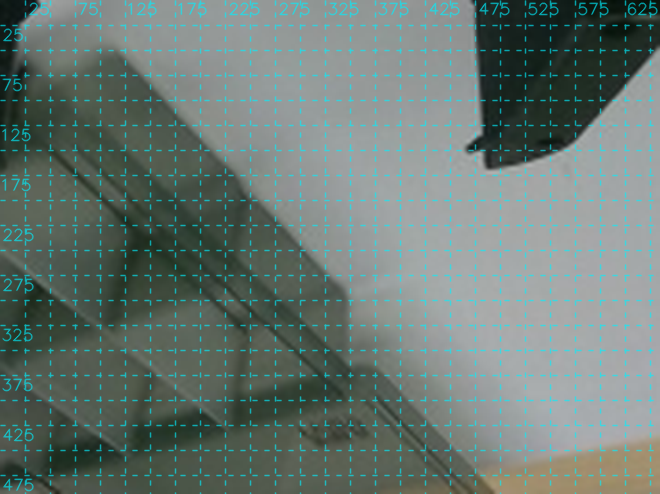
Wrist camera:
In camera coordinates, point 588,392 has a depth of 12.7 inches.
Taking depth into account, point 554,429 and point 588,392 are 1.2 inches apart.
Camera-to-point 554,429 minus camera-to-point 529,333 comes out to 2.0 inches.
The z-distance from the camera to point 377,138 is 9.1 inches.
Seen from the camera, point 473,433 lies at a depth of 14.0 inches.
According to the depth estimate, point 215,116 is 9.1 inches from the camera.
